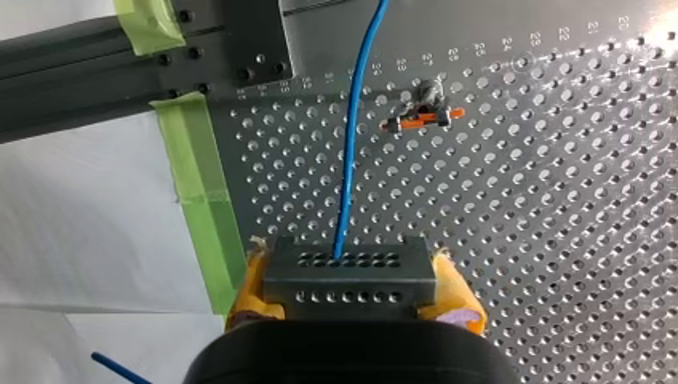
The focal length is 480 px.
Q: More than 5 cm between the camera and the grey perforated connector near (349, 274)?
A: yes
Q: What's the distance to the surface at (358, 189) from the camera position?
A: about 42.3 cm
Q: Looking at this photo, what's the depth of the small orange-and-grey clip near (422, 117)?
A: about 23.8 cm
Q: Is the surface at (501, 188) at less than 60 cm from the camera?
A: yes
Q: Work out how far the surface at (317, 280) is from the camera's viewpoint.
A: about 11.3 cm
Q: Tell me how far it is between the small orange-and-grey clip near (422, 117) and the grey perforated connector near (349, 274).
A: about 14.2 cm
